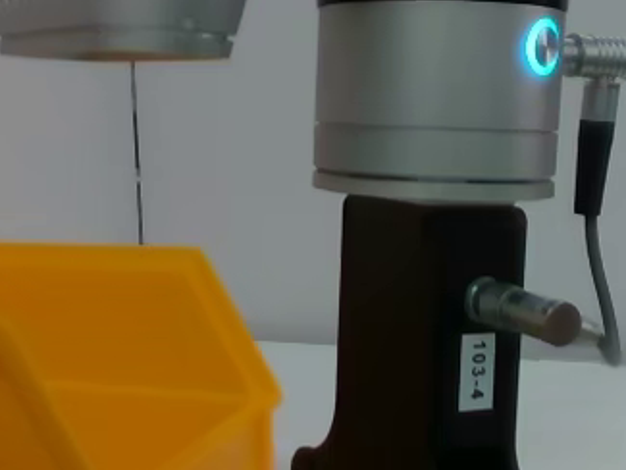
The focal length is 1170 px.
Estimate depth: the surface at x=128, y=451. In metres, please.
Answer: Approximately 0.493 m.
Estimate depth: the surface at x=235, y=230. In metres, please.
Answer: Approximately 0.854 m.
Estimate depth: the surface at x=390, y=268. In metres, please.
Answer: Approximately 0.260 m.
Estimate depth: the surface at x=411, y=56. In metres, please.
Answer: Approximately 0.246 m.
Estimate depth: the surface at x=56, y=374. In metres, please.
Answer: Approximately 0.508 m.
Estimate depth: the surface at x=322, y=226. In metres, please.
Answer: Approximately 0.833 m.
